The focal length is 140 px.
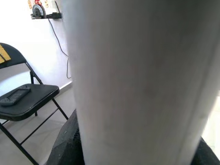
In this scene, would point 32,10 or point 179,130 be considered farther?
point 32,10

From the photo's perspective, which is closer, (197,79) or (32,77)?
(197,79)

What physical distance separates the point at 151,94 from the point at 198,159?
40 millimetres

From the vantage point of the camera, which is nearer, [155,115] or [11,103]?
[155,115]

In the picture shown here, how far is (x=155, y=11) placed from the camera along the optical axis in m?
0.039

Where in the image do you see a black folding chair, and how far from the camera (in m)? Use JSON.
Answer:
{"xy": [24, 100], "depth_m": 0.845}

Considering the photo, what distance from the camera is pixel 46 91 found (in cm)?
93.4

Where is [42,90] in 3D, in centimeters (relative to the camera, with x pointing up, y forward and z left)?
(-6.6, 93.5, 45.0)

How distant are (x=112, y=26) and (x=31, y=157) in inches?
43.44

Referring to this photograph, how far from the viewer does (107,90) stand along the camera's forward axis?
0.050 meters

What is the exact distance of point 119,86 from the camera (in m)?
0.048

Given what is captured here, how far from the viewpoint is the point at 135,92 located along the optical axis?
4.8cm

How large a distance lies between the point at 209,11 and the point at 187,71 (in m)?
0.018

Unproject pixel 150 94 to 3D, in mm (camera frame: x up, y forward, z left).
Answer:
(-5, 48, -14)

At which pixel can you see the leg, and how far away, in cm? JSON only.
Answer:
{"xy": [137, 83], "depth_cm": 4.7}

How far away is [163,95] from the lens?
48 mm

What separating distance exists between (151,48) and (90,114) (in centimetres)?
3.4

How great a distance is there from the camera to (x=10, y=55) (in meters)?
0.902

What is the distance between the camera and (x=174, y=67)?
0.146 ft
